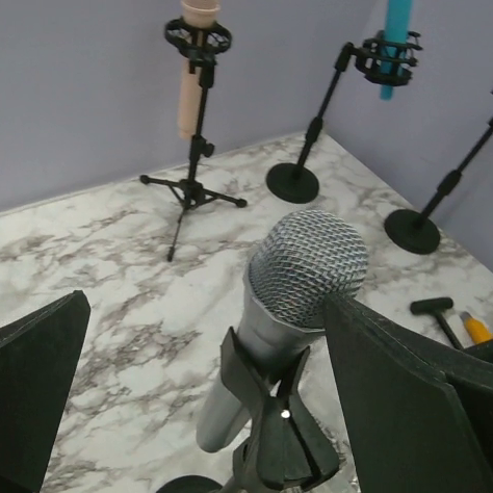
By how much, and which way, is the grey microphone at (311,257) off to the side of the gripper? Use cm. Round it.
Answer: 4 cm to the right
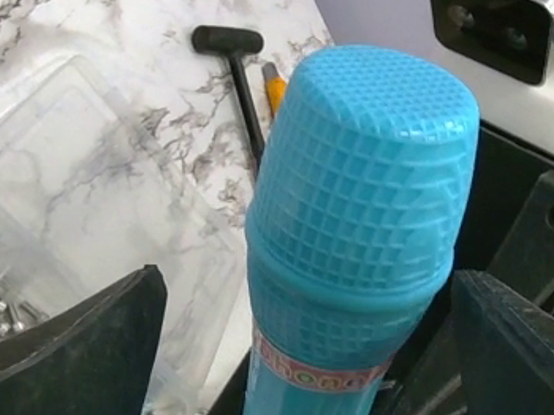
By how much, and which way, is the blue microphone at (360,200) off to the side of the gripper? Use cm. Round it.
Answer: 1 cm to the right
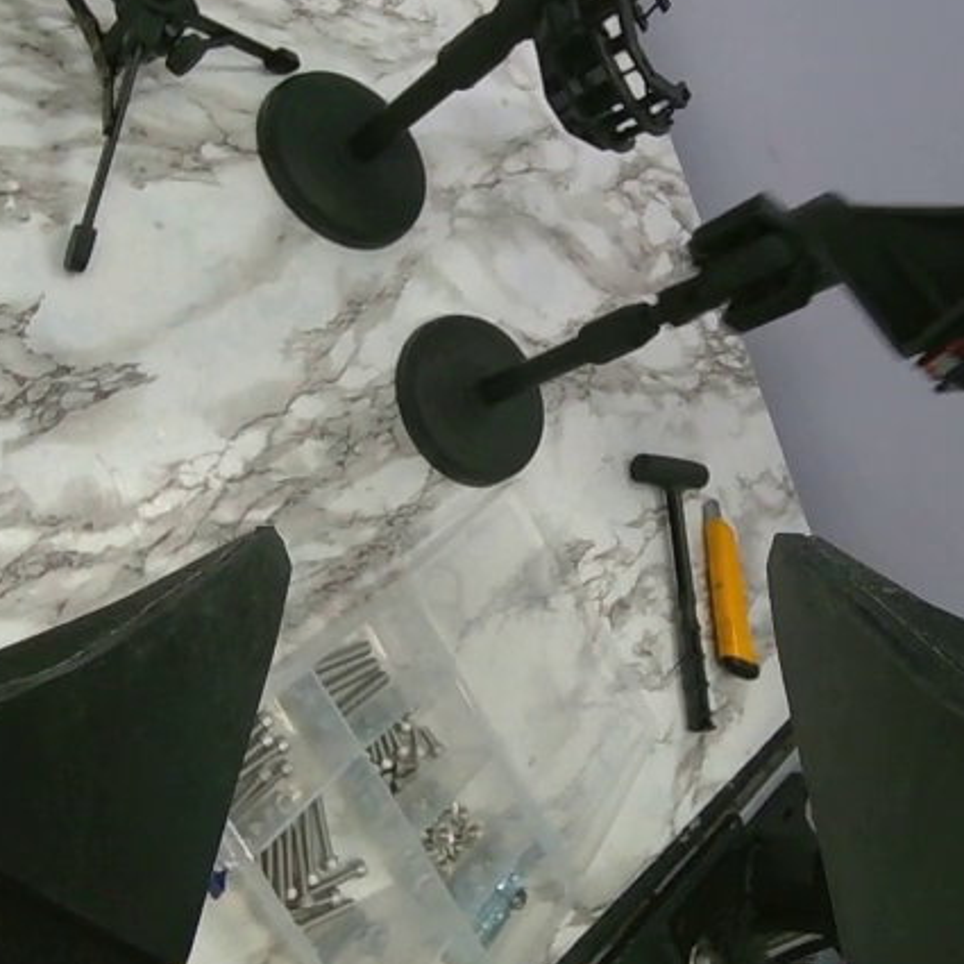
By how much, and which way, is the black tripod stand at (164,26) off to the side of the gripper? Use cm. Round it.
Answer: 18 cm to the left
